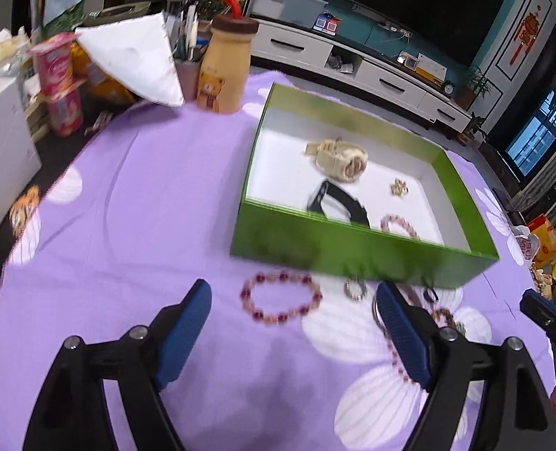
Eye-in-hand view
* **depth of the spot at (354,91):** 1.671 m
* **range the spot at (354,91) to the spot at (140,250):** 1.932 m
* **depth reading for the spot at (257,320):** 0.184 m
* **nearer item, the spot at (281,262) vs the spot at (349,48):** the spot at (281,262)
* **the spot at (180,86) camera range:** 0.309 m
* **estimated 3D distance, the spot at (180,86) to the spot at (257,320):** 0.323 m
